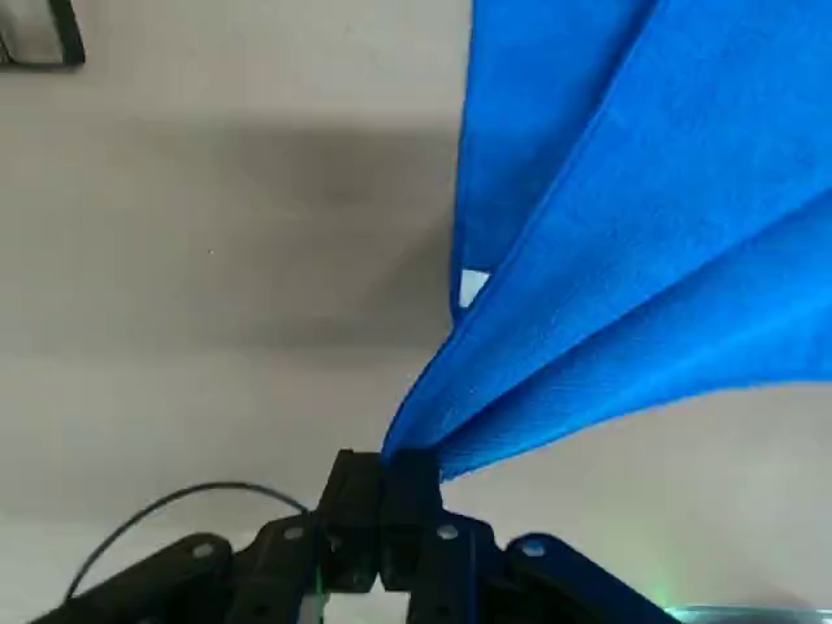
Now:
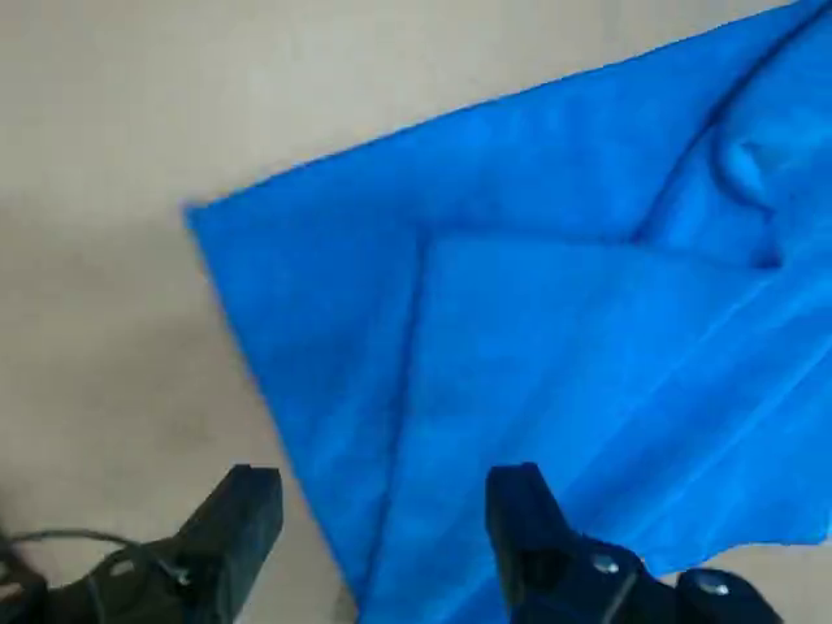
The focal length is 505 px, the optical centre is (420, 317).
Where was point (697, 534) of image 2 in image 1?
out of view
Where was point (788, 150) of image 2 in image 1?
out of view
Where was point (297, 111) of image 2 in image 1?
out of view
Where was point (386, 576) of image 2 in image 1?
[498, 197]
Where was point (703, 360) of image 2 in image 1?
out of view
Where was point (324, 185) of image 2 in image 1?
out of view
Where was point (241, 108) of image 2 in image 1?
out of view
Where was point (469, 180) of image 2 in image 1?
out of view
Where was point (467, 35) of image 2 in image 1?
out of view
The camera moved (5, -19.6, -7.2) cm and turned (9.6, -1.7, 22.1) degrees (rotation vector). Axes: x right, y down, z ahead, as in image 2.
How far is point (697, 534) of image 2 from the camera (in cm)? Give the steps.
In image 1: out of view, so can't triangulate
Estimated depth ≈ 34.8 cm
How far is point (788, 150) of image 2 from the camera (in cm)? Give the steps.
In image 1: out of view, so can't triangulate
Estimated depth ≈ 25.9 cm
